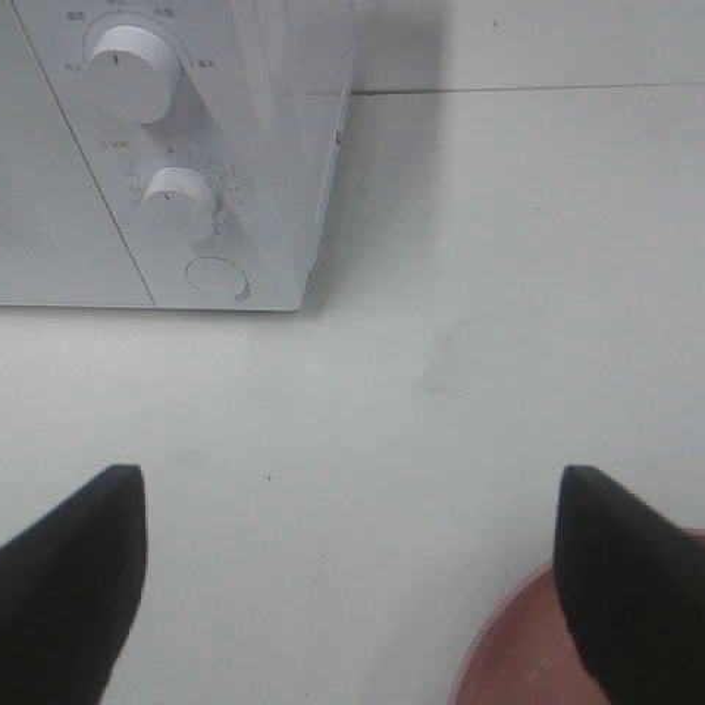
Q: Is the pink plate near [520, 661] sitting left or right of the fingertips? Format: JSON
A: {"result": "right"}
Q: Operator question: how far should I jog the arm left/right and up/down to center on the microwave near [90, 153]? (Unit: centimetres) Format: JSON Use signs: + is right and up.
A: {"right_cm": -12.3, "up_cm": 2.2}
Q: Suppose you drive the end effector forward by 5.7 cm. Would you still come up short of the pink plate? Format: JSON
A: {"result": true}
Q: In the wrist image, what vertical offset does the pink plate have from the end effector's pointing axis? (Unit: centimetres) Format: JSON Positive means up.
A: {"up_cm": -17.2}
